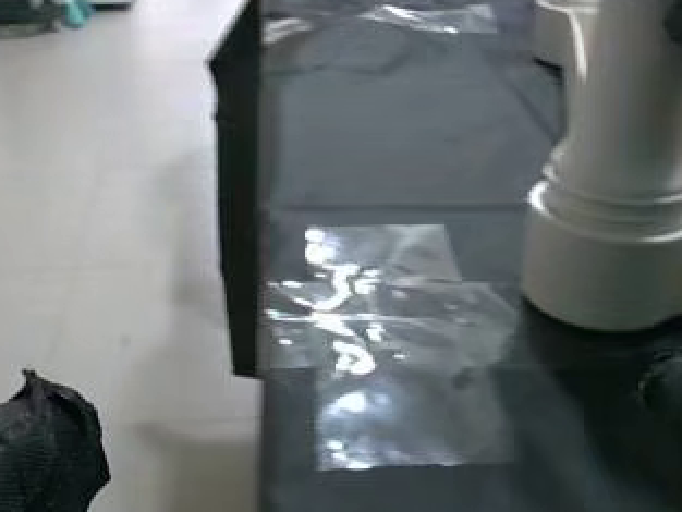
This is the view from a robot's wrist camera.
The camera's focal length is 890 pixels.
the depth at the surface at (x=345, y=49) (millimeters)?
~619 mm
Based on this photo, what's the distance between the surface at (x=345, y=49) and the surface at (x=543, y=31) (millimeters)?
~132 mm
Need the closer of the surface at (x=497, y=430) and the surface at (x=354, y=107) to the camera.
the surface at (x=497, y=430)
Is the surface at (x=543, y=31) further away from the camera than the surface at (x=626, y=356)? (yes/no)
yes
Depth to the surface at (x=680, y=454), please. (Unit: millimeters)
~95 mm
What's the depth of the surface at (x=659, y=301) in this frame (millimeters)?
~306 mm
